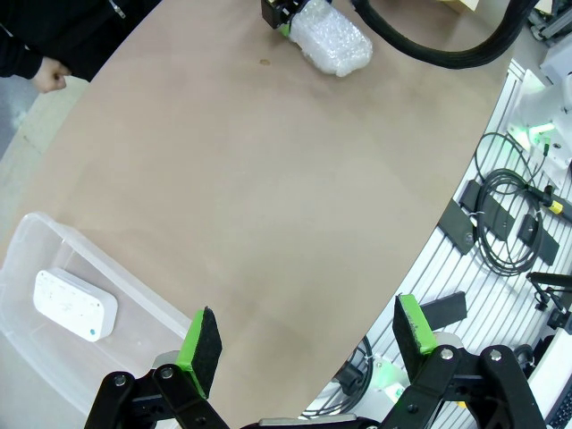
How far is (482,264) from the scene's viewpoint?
0.616 meters

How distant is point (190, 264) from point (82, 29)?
495 mm

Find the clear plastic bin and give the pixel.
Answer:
(153, 308)

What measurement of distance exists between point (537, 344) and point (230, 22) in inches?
39.82

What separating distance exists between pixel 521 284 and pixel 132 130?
871mm

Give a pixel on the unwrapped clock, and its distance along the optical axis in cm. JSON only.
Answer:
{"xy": [76, 305], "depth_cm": 38.4}

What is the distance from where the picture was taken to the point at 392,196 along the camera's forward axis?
0.461 meters

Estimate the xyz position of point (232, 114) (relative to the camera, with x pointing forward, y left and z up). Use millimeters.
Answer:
(456, 78, 153)

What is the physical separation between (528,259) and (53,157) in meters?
0.991

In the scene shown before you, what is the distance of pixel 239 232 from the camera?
450 mm

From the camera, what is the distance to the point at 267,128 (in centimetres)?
45.8

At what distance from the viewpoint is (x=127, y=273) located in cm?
42.4

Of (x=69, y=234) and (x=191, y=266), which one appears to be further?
(x=191, y=266)

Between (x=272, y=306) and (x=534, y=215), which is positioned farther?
(x=534, y=215)

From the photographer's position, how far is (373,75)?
0.468m

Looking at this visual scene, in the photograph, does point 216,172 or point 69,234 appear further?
point 216,172

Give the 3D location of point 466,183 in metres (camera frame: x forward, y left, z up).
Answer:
(0.613, -0.383, 0.074)

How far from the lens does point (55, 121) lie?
1.274 m

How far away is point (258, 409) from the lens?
0.440m
